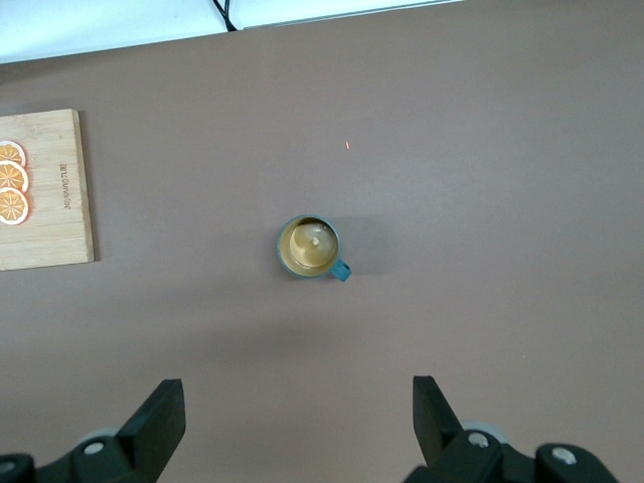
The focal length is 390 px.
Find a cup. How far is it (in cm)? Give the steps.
Pixel: (313, 249)
Edge pixels: (277, 243), (339, 249)
Size in the image = √((339 − 277)² + (249 − 243)²) = 62 px
Actual size ≈ 9.2 cm
Depth = focal length × actual size ÷ size in the image = 390 × 9.2 ÷ 62 = 57.9 cm
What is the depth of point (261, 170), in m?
0.595
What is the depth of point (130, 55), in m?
0.603
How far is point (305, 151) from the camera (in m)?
0.591
